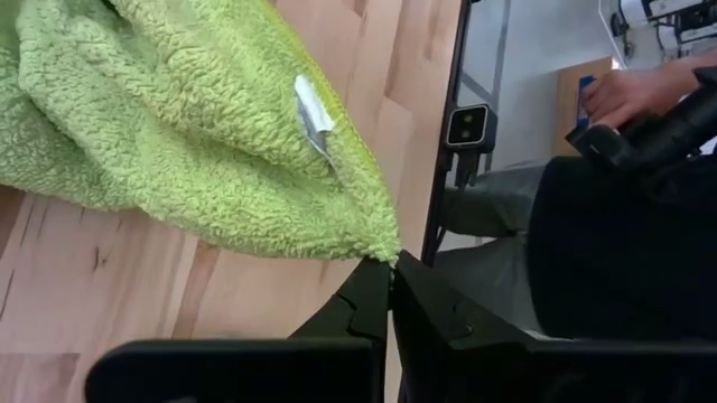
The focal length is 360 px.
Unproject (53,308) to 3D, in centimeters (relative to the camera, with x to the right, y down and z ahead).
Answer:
(-16.5, 5.5, 19.2)

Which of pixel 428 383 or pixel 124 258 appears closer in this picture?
pixel 428 383

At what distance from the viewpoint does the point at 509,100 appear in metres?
2.19

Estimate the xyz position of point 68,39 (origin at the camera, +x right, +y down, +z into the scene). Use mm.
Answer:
(-115, -65, 141)

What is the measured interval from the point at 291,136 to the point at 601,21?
4310 mm

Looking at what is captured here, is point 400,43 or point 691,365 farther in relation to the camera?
point 400,43

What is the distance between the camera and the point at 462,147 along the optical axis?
0.41 metres

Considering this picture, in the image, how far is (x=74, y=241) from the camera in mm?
198

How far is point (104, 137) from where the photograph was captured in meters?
0.14

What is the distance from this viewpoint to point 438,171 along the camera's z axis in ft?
1.37

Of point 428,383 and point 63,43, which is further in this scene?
point 63,43

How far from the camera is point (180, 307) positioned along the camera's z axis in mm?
235

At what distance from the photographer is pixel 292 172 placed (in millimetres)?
120

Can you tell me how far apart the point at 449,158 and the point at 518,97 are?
2.13 m

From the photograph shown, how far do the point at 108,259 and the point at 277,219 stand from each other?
155 mm

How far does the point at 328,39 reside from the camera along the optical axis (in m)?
0.32

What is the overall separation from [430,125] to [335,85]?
13.6 centimetres

